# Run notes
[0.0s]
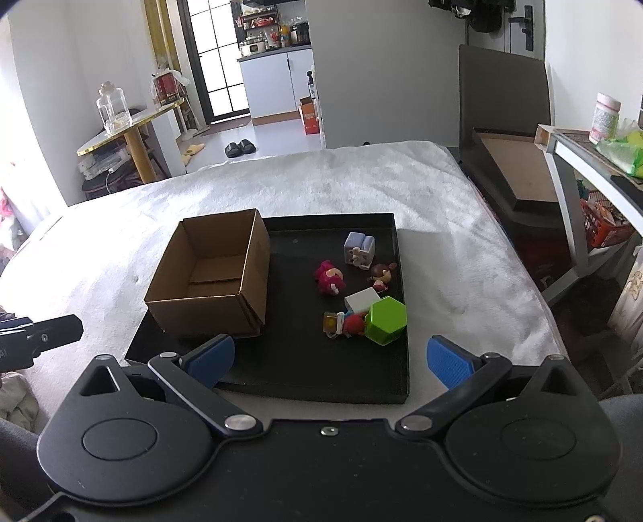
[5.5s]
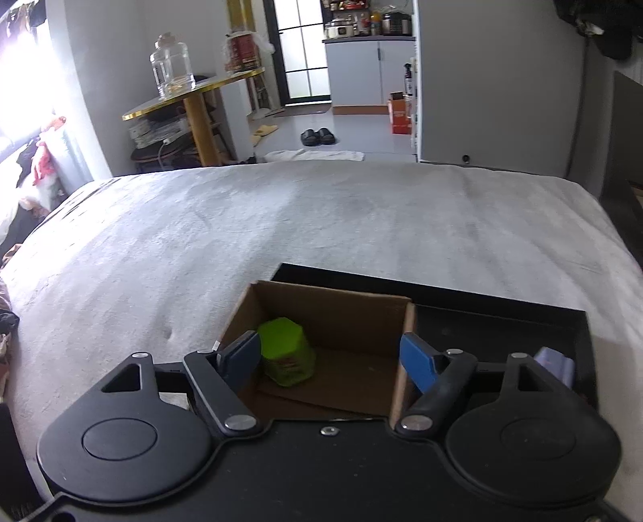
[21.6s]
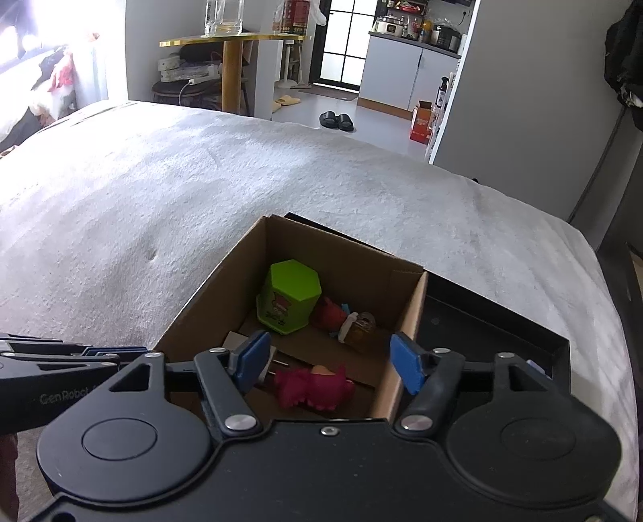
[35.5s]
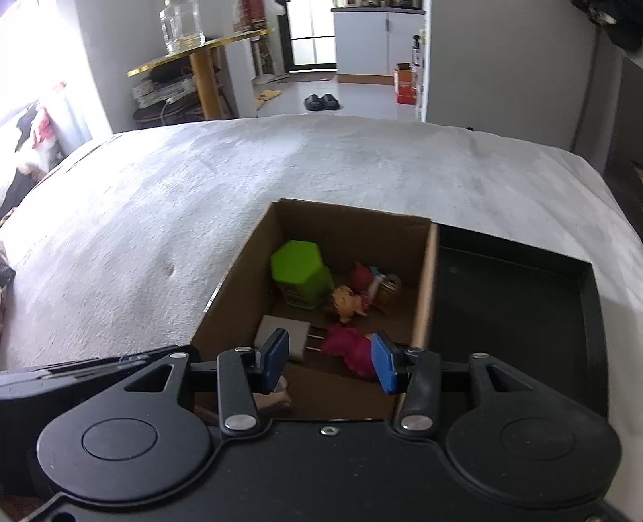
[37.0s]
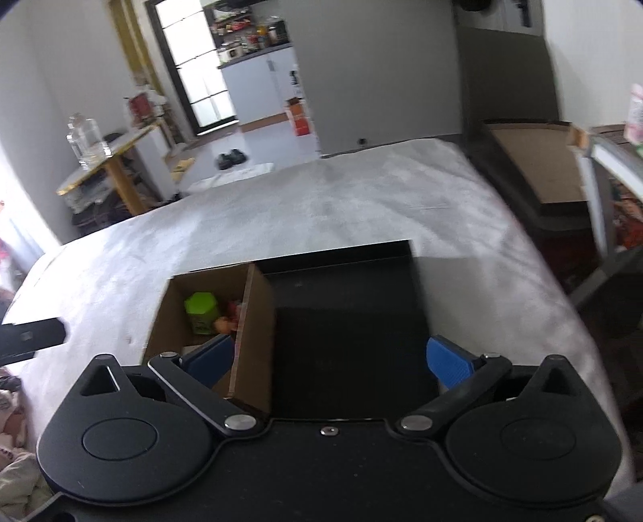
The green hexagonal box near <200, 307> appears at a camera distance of forty-one centimetres.
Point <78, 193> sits one hundred thirty centimetres from the camera.
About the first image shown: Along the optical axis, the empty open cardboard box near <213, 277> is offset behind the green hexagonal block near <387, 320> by fourteen centimetres.
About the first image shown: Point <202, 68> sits two hundred seventy centimetres from the camera.
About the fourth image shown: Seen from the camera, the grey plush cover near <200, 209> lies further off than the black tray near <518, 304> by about sixteen centimetres.
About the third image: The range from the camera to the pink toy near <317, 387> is twenty-two centimetres.
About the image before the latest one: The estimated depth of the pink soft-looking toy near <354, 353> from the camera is twenty-four centimetres.
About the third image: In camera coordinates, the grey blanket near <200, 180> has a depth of forty-eight centimetres.
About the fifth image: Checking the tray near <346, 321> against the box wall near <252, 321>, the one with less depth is the box wall.
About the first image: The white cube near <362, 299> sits forty-three centimetres from the camera.
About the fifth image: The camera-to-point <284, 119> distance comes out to two hundred sixty-four centimetres.
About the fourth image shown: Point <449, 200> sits forty-three centimetres from the camera.
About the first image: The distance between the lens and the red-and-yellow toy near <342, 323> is forty centimetres.
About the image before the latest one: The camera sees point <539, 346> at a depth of twenty-five centimetres.
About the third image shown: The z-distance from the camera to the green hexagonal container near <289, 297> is twenty-five centimetres.
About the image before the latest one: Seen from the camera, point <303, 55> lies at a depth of two hundred seventy centimetres.
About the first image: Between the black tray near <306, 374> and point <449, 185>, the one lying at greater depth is point <449, 185>.
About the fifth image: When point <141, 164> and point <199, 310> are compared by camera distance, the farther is point <141, 164>.
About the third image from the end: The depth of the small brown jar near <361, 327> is twenty-seven centimetres.
